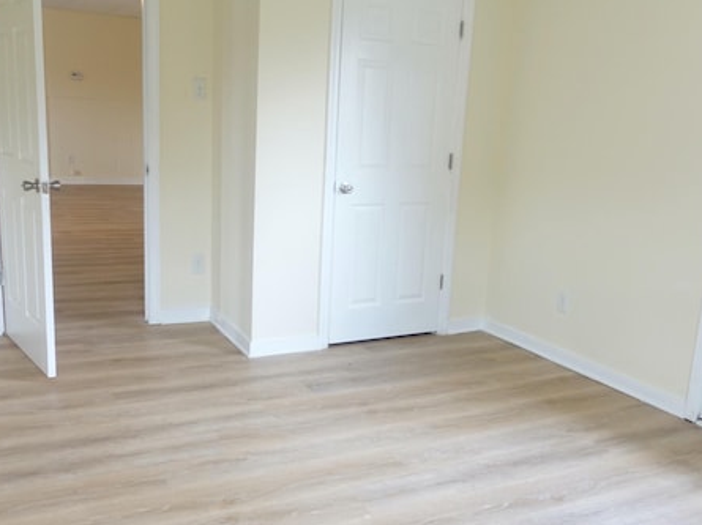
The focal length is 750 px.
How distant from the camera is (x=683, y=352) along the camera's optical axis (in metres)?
3.55

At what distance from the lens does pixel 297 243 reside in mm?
4182

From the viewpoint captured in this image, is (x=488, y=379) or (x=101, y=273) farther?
(x=101, y=273)

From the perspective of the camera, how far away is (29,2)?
11.3ft

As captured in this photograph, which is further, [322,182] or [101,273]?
[101,273]

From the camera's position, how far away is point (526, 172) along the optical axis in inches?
179

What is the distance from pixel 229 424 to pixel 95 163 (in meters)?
9.87

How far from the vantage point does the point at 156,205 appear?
458cm

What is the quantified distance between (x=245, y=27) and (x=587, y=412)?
8.79 feet

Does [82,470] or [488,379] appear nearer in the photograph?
[82,470]

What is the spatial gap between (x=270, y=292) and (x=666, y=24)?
2414 millimetres

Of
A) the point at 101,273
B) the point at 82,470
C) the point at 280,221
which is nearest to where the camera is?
the point at 82,470

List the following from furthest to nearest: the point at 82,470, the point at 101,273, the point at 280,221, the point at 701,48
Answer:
the point at 101,273
the point at 280,221
the point at 701,48
the point at 82,470

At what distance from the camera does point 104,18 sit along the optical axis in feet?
38.6

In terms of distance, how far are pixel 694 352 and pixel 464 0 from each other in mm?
2353

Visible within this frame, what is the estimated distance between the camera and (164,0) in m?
4.42

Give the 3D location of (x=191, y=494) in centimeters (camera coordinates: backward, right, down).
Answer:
(-267, -58, 84)

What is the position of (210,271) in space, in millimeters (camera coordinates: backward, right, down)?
(-4801, -901, 63)

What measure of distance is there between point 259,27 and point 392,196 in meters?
1.20

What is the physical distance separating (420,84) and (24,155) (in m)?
2.16

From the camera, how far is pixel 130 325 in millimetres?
4666

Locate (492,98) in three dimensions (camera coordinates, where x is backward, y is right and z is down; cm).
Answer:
(-463, 87, -101)

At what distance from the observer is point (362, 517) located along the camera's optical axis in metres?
2.56
